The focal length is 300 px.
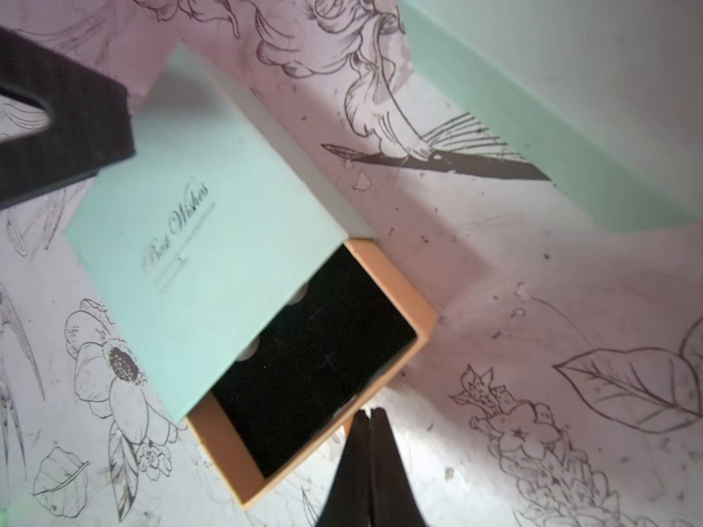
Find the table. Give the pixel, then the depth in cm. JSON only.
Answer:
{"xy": [570, 297], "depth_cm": 9.6}

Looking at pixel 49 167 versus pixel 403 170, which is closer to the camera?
pixel 49 167

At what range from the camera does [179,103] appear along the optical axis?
4.22 inches

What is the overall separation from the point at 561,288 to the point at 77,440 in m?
0.27

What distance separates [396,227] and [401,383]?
0.06 meters

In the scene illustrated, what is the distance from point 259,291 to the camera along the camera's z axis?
0.324 ft

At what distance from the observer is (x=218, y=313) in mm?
105

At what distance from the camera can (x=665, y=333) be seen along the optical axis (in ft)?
0.29

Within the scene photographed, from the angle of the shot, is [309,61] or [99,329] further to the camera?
[99,329]

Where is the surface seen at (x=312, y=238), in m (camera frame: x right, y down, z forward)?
(-0.012, -0.007, 0.092)

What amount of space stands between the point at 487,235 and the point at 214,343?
102 mm

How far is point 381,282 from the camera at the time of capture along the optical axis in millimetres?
92

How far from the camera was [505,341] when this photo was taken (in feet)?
0.34

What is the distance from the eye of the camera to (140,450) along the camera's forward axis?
0.561 feet

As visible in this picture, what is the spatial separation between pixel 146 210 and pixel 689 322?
0.19 metres

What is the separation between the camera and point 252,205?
99 millimetres

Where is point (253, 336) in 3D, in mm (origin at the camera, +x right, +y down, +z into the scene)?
(-32, 22, 100)

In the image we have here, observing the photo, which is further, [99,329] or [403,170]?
[99,329]
